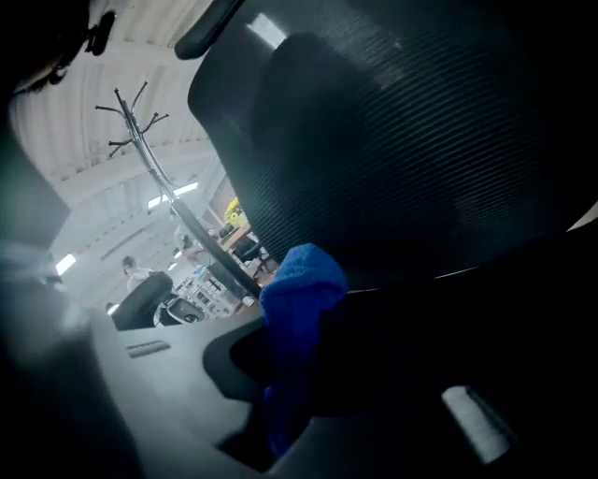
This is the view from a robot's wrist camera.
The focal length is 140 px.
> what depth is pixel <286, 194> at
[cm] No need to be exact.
13 cm.
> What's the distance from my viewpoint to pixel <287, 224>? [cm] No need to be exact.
14 cm.
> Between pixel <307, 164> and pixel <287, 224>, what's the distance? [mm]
59 mm.
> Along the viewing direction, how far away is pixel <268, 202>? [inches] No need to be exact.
6 in.
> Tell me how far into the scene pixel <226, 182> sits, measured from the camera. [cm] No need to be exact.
314 cm.
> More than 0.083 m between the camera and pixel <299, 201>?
Yes.
